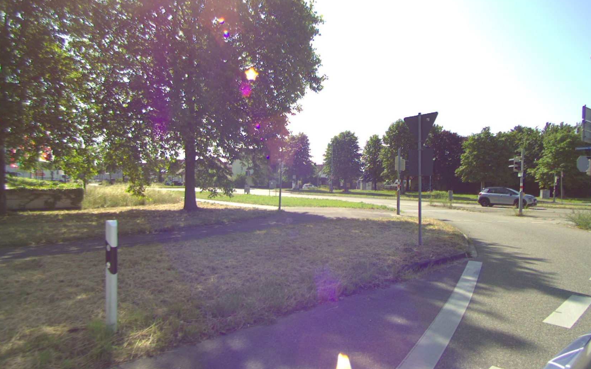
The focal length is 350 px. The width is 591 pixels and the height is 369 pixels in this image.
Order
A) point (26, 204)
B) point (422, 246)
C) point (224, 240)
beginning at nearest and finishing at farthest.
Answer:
1. point (422, 246)
2. point (224, 240)
3. point (26, 204)

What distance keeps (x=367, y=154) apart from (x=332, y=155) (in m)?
15.3

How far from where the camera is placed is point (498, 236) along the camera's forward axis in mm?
11179

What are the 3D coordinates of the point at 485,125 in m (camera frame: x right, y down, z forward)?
(27.09, -8.10, 52.09)

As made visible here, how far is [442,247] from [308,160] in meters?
62.0

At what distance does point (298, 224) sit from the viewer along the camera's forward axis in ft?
41.3

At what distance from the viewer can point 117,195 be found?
83.5 ft

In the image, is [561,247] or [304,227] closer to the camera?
[561,247]

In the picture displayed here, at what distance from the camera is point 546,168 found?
5192 cm

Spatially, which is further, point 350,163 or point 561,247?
point 350,163

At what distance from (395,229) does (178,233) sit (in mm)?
6969

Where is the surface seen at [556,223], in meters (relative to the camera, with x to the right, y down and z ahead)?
(11.16, 1.60, 15.68)

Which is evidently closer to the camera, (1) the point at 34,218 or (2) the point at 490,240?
(2) the point at 490,240

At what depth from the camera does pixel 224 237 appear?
970 cm

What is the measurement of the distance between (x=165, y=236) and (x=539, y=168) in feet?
194

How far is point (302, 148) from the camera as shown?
70245mm

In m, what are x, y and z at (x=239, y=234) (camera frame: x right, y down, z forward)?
(-1.66, 1.41, 10.23)

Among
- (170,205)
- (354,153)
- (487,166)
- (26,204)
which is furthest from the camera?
(354,153)

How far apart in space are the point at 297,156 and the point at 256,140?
4886 cm

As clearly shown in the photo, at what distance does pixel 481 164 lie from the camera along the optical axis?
5226cm

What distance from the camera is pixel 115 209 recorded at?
72.4 ft

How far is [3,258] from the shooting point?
7.04 metres

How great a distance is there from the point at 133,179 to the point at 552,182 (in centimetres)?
5839
